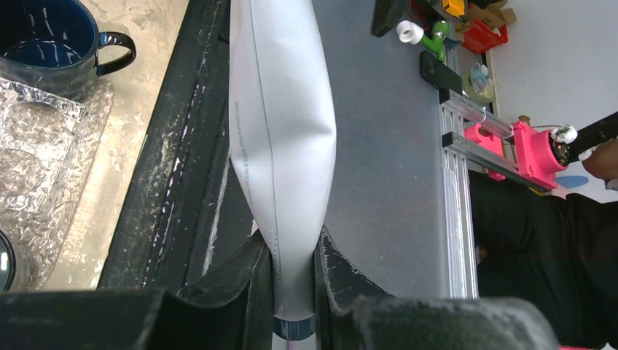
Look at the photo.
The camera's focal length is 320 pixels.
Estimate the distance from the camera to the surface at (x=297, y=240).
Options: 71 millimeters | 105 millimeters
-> 105 millimeters
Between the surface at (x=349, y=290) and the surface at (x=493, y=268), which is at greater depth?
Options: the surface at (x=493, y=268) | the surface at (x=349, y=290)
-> the surface at (x=493, y=268)
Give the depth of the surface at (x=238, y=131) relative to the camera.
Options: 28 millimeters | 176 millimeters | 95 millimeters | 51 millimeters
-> 95 millimeters
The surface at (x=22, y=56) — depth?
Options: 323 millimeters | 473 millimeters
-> 323 millimeters
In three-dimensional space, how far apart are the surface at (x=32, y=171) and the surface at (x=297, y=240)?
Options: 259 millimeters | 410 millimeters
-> 259 millimeters
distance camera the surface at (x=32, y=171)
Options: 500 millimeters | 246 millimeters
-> 246 millimeters
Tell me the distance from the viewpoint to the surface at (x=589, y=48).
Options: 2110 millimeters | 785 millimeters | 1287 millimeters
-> 2110 millimeters
